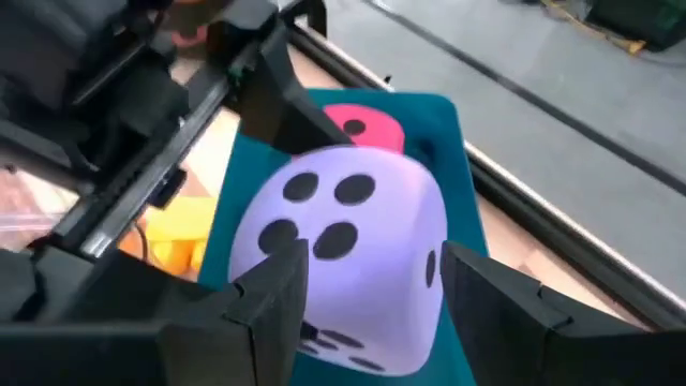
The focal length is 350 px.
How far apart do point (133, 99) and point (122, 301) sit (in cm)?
6.6

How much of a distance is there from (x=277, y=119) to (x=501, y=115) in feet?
5.96

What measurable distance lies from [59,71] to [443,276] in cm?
12.3

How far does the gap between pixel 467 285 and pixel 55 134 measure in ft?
0.42

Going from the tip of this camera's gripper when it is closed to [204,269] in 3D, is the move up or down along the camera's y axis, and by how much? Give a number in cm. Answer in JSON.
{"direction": "down", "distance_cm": 2.8}

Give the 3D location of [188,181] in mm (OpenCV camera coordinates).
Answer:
(-150, -14, 335)

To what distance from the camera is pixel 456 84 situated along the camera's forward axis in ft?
6.19

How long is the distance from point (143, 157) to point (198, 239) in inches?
6.03

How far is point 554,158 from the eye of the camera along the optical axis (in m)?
1.58

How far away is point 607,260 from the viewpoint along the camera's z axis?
285 millimetres

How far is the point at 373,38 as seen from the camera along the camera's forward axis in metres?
2.14

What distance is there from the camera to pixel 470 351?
86 mm

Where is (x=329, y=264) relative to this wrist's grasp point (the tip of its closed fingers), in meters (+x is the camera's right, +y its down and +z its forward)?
(-0.015, 0.006, 0.016)

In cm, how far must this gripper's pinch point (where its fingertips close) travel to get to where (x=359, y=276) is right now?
1.6

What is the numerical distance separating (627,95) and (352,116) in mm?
2299

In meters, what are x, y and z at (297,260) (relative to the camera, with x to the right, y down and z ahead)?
(-0.012, 0.016, 0.089)

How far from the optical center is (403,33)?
7.142ft

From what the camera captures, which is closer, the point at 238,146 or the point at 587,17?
the point at 238,146

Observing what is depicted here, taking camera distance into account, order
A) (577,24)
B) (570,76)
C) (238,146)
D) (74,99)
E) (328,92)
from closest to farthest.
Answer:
(74,99) < (238,146) < (328,92) < (570,76) < (577,24)

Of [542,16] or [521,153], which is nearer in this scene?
[521,153]

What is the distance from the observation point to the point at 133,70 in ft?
0.39

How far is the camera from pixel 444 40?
216.6cm

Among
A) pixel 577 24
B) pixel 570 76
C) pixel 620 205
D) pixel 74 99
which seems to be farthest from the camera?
pixel 577 24

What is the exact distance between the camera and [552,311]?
63mm

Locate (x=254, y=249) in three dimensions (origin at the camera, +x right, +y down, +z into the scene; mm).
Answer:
(-36, 22, 141)

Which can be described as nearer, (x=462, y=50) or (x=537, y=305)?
(x=537, y=305)

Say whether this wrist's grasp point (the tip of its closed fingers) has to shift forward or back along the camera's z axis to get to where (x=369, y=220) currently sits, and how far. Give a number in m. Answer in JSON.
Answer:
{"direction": "forward", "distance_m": 0.022}
